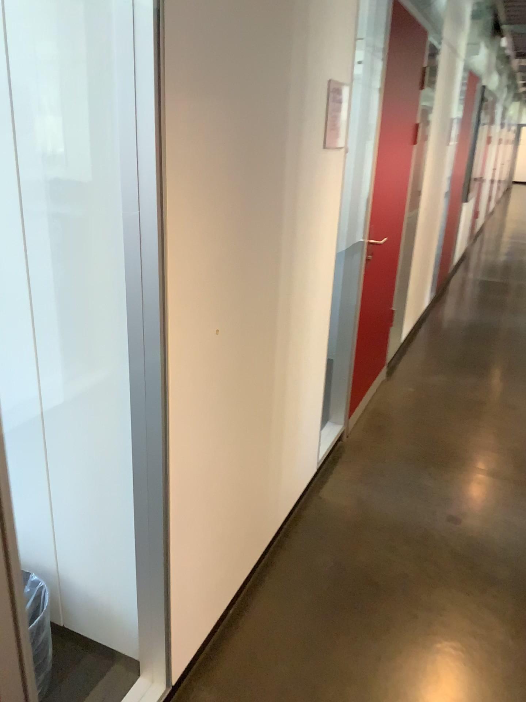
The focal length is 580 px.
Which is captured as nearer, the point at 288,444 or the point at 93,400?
the point at 93,400

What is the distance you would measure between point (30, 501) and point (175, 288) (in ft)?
2.93

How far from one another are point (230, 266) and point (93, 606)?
1086 millimetres

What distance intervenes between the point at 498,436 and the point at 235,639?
1.99 metres

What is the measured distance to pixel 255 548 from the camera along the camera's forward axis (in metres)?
2.08

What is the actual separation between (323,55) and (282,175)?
0.50 metres

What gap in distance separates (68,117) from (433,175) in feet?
8.76

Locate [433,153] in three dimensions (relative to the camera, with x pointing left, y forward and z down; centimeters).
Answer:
(-98, 335, -109)

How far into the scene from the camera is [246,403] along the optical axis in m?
1.76

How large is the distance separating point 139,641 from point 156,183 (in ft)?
4.18

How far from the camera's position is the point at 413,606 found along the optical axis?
2.05 m

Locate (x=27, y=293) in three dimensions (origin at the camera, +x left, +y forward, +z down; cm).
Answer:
(59, 147, -13)

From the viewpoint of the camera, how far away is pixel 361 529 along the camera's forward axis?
2.43 meters

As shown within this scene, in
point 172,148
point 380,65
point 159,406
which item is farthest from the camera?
point 380,65

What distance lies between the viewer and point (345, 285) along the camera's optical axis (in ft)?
9.13

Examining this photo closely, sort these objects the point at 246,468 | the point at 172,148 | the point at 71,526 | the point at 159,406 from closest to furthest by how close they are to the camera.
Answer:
1. the point at 172,148
2. the point at 159,406
3. the point at 71,526
4. the point at 246,468

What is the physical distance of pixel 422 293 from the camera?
4.59 meters

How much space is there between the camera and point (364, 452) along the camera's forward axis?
9.90ft

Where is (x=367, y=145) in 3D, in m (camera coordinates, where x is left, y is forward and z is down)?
(-0.47, 2.62, -0.89)

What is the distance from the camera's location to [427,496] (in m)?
2.66

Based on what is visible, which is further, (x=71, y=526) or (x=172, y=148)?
(x=71, y=526)

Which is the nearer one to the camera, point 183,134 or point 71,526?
point 183,134

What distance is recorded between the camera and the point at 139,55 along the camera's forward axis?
1.09 m
